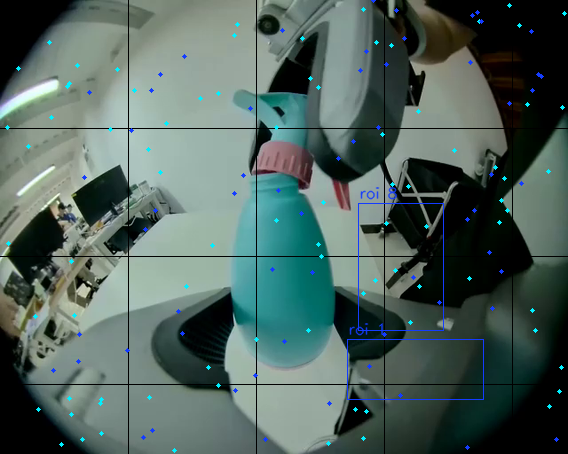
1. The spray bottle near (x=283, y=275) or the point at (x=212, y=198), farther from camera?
The point at (x=212, y=198)
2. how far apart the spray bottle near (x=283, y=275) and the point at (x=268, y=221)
3.2 cm
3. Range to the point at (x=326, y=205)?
117.4 cm
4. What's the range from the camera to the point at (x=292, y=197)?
7.9 cm
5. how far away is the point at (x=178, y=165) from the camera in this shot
106.3 cm
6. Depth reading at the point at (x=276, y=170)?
7.6 cm
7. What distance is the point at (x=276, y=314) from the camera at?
7.4 cm
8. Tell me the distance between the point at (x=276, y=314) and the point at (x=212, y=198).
143.5 cm
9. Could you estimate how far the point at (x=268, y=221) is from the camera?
7.6 cm
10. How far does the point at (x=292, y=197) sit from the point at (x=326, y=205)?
117.2 cm
